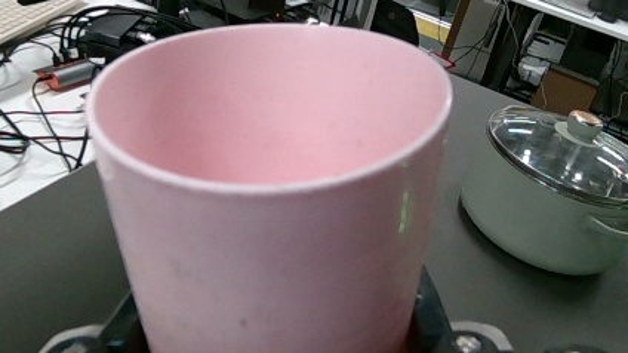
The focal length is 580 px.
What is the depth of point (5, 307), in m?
0.552
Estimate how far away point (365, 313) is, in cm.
10.1
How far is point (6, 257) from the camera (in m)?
0.604
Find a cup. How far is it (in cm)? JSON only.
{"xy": [276, 209], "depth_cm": 8.2}
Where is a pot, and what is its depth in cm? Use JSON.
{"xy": [556, 203], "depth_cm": 71.5}
